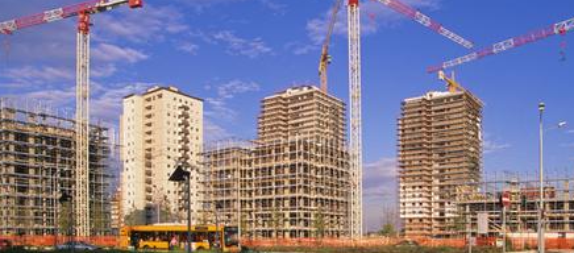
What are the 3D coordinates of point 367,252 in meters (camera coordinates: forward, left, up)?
(60.52, -7.59, -11.77)

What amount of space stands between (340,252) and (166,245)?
694 inches

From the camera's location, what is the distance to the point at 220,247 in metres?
62.5

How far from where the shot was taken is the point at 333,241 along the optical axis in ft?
258

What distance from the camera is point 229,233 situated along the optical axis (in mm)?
66611

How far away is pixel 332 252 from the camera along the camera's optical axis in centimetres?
6284

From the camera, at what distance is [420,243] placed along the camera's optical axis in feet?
251

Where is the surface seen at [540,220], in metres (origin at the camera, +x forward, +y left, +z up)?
(47.99, -19.17, -7.16)

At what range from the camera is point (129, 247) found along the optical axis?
70753mm

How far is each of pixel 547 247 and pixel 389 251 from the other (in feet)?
79.6

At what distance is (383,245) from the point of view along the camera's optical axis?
233 ft

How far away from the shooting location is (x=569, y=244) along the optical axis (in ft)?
236

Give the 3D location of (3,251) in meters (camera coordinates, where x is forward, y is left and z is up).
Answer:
(56.52, 23.62, -10.40)

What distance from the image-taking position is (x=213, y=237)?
64.6 m
